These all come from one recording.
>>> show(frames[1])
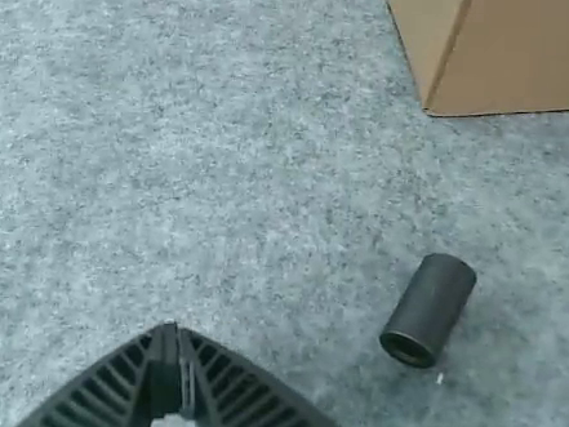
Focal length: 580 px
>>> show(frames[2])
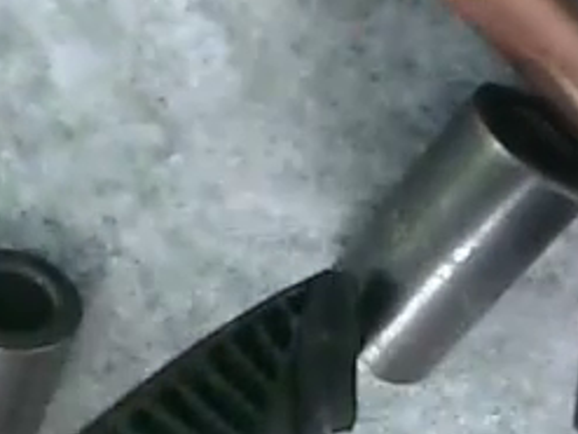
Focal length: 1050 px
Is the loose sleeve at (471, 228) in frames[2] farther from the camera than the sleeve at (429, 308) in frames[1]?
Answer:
No
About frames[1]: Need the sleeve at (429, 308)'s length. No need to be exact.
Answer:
4 centimeters
